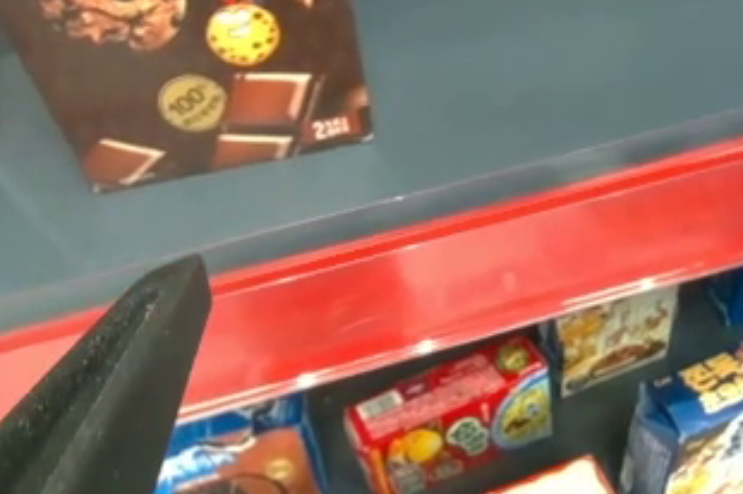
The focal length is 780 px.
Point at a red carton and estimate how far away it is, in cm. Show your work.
Location: (468, 411)
Edges: (361, 458), (547, 376)
Size in pixels = √((547 − 361)² + (458 − 376)²) = 203 px
True size ≈ 15.7 cm
Depth = focal length × true size / size in pixels = 780 × 15.7 / 203 = 60.3 cm
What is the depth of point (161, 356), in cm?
10.5
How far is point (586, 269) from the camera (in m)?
0.270
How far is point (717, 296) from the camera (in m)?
0.704
